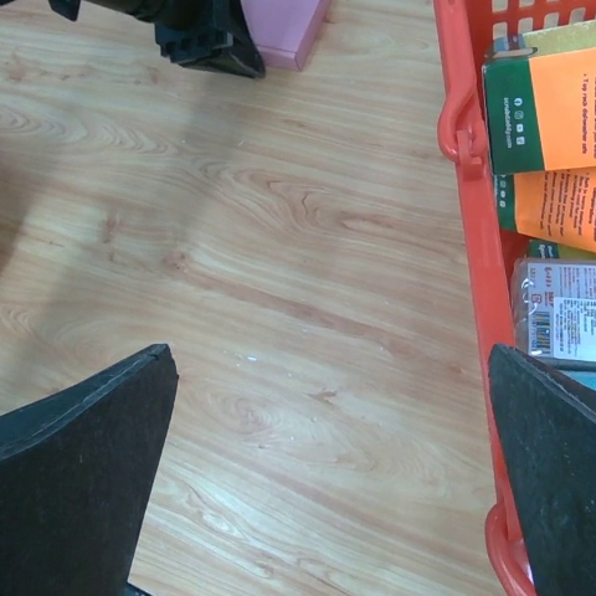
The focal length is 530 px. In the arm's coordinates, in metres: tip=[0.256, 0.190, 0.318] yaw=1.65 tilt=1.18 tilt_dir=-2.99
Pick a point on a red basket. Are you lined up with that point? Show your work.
Red basket: at (466, 36)
Going straight down, the gripper lands at: (402, 425)
Offset right in the image ≈ 0.057 m
Offset up in the image ≈ 0.150 m
Image right, in the arm's axes = (cos(yaw), sin(yaw)) = (cos(1.65), sin(1.65)) = (-0.079, 0.997)
Image up, in the arm's axes = (-sin(yaw), cos(yaw)) = (-0.997, -0.079)
Move = offset right × image right + offset up × image up = 0.057 × (-0.079, 0.997) + 0.150 × (-0.997, -0.079) = (-0.154, 0.045) m
Target = tip + move = (0.256, 0.190) + (-0.154, 0.045) = (0.102, 0.235) m
Length of the move = √((-0.154)² + 0.045²) = 0.160 m
Lined up (within 0.02 m)? 0.160 ≥ 0.02, so no
